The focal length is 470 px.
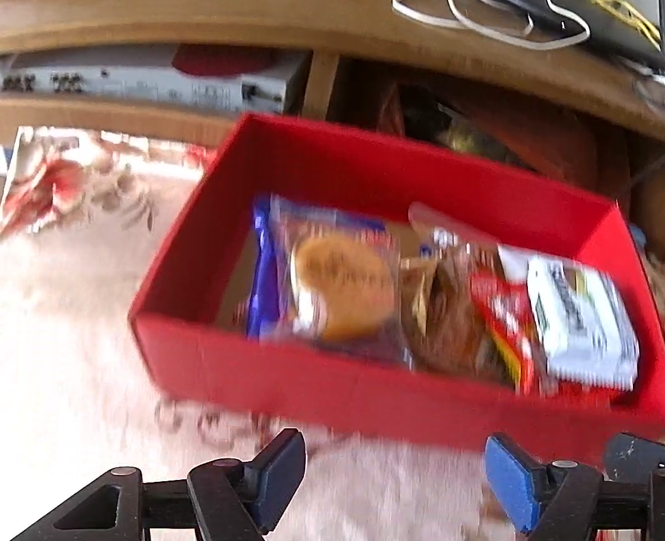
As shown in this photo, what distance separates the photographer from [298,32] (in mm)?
285

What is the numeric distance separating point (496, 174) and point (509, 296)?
0.329ft

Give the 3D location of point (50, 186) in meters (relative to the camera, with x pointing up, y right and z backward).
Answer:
(0.076, -0.233, -0.334)

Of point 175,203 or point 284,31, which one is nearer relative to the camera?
point 284,31

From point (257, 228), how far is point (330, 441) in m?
0.118

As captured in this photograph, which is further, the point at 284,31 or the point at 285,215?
the point at 284,31

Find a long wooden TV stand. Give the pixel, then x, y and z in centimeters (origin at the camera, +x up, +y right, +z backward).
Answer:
[161,16], at (18.1, -12.5, -28.2)

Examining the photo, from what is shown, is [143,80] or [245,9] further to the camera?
[143,80]

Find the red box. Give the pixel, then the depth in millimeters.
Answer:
(400, 406), 203 millimeters

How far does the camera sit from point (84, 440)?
0.695 ft

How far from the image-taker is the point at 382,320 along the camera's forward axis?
0.680ft

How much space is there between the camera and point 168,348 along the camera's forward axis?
0.198 metres

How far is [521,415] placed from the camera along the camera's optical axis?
193 mm

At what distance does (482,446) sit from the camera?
0.225 m

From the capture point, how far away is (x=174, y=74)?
1.168ft

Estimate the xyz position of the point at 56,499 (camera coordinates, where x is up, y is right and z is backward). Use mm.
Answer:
(-107, -145, -188)

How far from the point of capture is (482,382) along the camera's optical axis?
0.804 ft

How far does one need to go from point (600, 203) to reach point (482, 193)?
0.301 ft

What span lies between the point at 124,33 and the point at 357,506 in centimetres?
33.6
